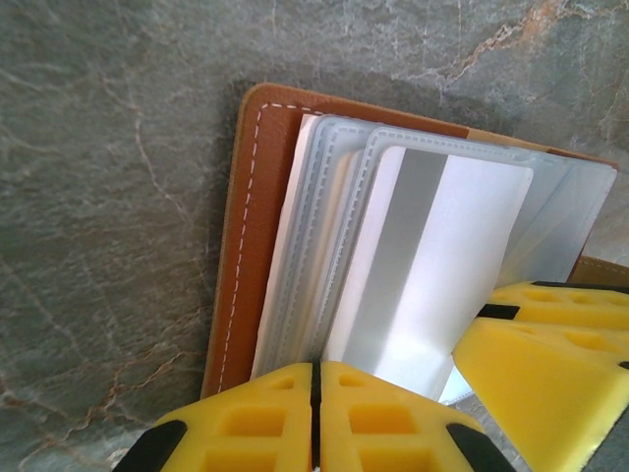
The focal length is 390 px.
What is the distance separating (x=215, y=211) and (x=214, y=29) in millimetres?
32

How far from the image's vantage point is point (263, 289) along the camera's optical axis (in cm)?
7.9

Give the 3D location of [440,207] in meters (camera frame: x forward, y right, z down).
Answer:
(0.087, 0.029, -0.007)

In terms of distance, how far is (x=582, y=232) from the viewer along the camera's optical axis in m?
0.141

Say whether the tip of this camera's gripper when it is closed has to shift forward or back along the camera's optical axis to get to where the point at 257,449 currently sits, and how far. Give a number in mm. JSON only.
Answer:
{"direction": "back", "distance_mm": 36}

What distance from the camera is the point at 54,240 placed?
0.062 meters

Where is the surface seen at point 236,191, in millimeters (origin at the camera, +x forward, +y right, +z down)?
(71, -13, -8)

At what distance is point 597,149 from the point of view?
148mm

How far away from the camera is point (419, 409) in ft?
0.219

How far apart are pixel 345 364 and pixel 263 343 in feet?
0.080

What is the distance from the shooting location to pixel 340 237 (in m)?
0.077

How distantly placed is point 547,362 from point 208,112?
9.3 centimetres

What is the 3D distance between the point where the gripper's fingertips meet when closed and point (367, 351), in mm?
15

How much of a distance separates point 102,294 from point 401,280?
63 millimetres

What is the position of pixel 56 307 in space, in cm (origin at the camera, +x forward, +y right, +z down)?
(6.6, -4.4, 1.2)

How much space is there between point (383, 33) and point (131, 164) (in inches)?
2.22

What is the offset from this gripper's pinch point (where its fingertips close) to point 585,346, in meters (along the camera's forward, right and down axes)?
(0.002, 0.068, -0.007)

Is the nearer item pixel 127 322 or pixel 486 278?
pixel 127 322

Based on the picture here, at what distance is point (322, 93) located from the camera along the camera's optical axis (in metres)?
0.078

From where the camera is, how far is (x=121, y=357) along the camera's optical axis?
7.6 cm

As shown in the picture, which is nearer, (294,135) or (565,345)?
(294,135)

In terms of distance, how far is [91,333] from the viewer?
0.234 ft

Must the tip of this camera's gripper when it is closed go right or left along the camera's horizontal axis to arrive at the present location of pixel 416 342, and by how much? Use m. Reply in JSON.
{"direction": "right", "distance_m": 0.027}

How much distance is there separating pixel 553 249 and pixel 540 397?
0.063 metres
